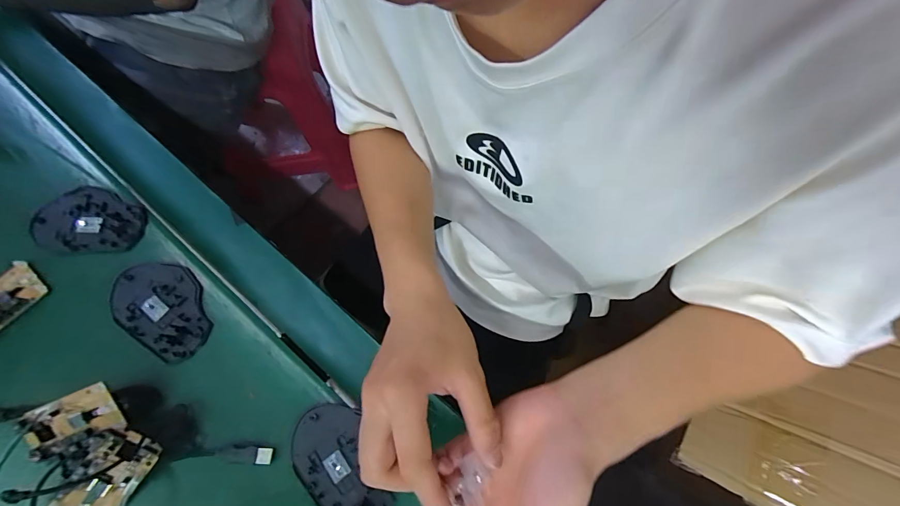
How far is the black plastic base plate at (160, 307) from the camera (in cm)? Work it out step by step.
Edges: (113, 319), (211, 320)
Actual span ≈ 9.3 cm
Span in the image = √((211 − 113)² + (320 − 319)²) = 98 px
Focal length ≈ 380 px
Distance = focal length × actual span ÷ span in the image = 380 × 9.3 ÷ 98 = 36.1 cm
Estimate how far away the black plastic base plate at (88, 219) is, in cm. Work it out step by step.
Edges: (30, 220), (148, 220)
Actual span ≈ 11.8 cm
Span in the image = 148 − 30 = 118 px
Distance = focal length × actual span ÷ span in the image = 380 × 11.8 ÷ 118 = 38.0 cm
